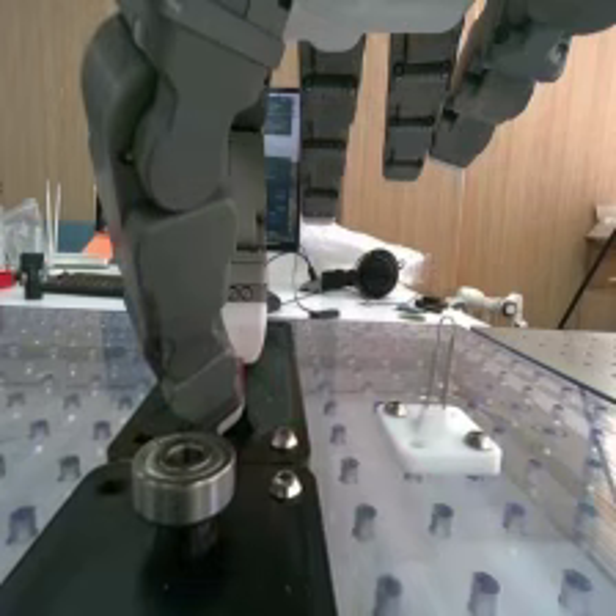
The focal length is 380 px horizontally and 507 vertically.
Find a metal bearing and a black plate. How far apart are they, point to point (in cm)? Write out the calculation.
Metal bearing: pixel (182, 482), depth ≈ 8.1 cm
Black plate: pixel (94, 551), depth ≈ 8.5 cm
Difference across the image ≈ 2.5 cm
Depth difference = 8.5 - 8.1 = 0.4 cm
Total distance = √(difference across the image² + depth difference²) = √(2.5² + 0.4²) = 2.5 cm
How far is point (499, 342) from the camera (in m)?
0.334
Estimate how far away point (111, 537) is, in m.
0.089
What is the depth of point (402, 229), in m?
2.509
